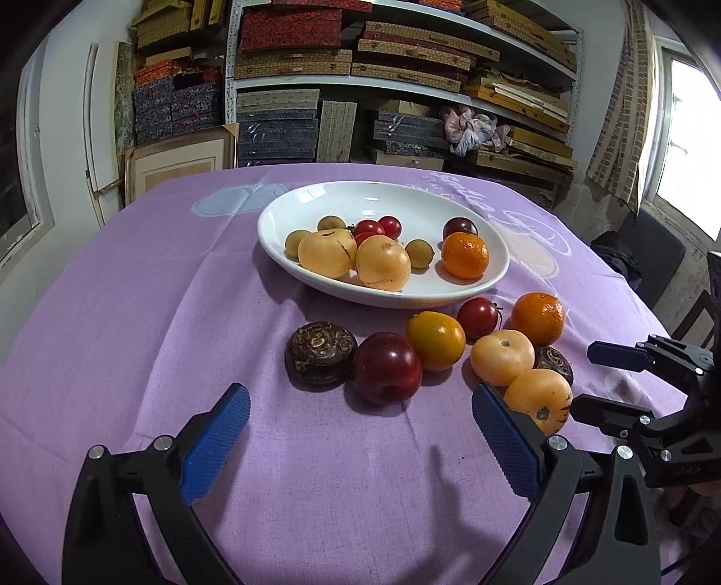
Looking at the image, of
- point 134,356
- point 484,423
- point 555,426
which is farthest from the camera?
point 134,356

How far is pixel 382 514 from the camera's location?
10.7 cm

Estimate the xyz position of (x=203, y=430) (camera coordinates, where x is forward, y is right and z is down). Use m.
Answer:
(0.074, -0.052, 0.041)

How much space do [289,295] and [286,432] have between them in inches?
4.58

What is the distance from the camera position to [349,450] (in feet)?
0.438

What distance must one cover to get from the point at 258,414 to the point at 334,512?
6.9 cm

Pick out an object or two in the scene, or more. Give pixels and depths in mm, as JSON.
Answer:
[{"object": "red plum", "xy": [387, 367], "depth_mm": 139}]

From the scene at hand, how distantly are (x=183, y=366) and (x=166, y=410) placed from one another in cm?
3.5

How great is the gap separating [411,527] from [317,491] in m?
0.050

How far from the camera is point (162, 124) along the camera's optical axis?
0.931 meters

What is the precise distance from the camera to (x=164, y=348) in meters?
0.166

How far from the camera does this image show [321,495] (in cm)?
11.3

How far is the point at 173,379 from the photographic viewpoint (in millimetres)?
149

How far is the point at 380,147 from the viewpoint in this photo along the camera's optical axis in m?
1.209

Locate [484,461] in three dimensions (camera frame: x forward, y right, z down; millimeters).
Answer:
(130, 71, 90)

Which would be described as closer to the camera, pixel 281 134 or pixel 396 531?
pixel 396 531

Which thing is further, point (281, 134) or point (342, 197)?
point (281, 134)

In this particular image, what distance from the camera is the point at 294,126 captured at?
108.6 cm
